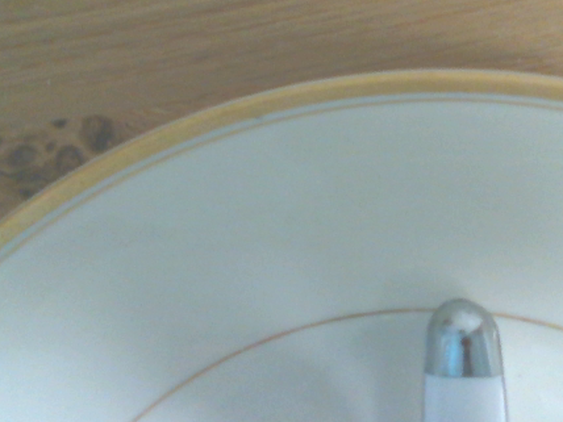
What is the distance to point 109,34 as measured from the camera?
0.553ft

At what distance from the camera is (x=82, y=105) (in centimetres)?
16.8

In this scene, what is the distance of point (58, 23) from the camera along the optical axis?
169mm

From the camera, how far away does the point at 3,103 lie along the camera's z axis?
16.9cm

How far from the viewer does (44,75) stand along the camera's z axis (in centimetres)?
16.9

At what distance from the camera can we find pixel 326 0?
16.7cm
